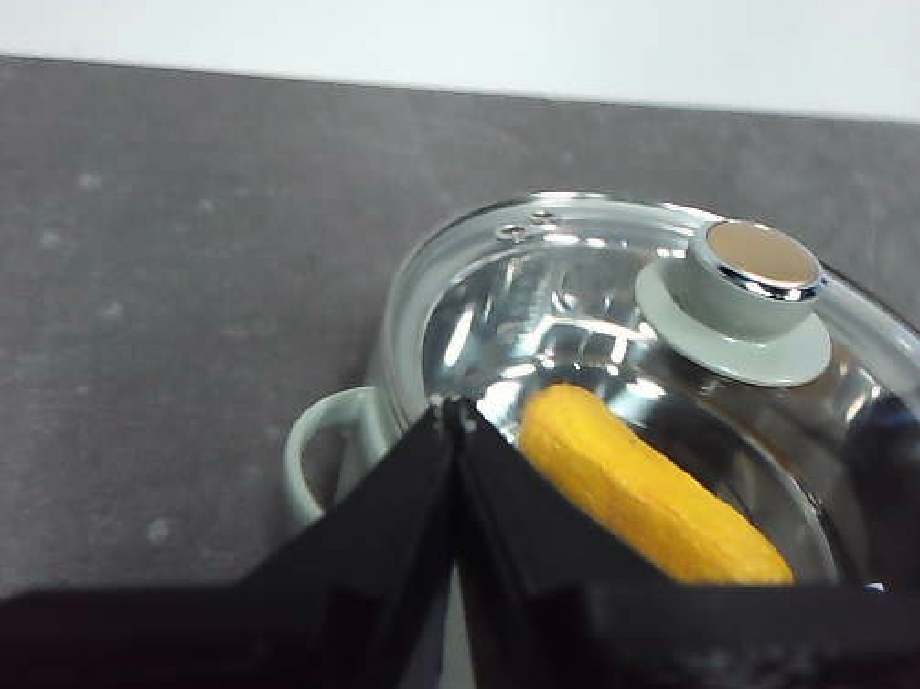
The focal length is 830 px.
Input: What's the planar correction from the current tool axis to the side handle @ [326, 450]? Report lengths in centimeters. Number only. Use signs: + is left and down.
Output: (6.4, 16.8)
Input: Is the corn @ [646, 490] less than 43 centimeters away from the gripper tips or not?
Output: yep
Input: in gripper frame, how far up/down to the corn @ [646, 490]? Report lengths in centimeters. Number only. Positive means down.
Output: 13.0
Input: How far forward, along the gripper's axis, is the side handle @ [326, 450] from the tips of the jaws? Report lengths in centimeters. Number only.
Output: 24.8
